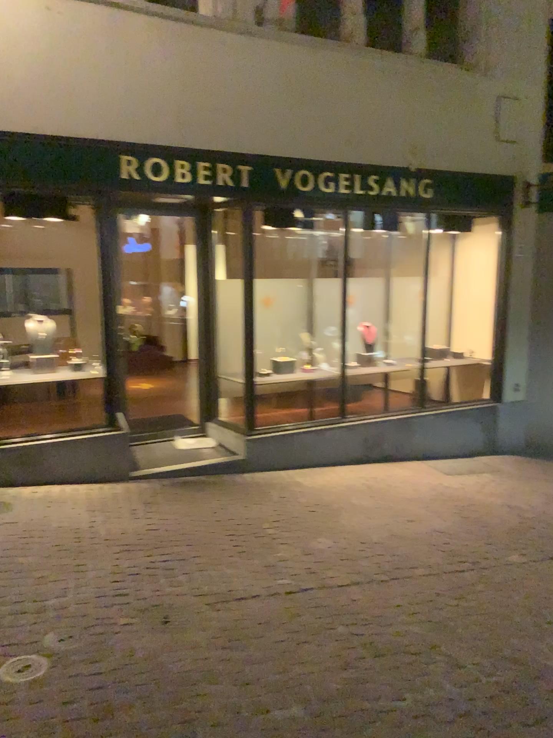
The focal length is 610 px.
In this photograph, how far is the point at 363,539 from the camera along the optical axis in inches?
176

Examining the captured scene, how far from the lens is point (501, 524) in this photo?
4930mm

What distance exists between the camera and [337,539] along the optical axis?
4.45 meters

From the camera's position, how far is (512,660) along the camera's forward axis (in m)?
3.02

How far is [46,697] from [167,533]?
1.85 m

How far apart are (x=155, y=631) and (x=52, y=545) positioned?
124 centimetres

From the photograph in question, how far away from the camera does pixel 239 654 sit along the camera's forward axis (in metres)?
2.89

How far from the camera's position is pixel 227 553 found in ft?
13.3

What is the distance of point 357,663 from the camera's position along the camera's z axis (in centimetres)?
288

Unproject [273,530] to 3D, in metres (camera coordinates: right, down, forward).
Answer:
(-0.01, 1.26, 4.53)

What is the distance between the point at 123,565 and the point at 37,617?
72cm

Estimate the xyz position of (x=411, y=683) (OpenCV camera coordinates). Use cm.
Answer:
(61, 145, 275)

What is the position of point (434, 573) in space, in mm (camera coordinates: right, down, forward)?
(1034, 1378, 3967)

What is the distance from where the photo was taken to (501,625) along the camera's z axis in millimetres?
3359

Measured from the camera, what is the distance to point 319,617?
10.9ft
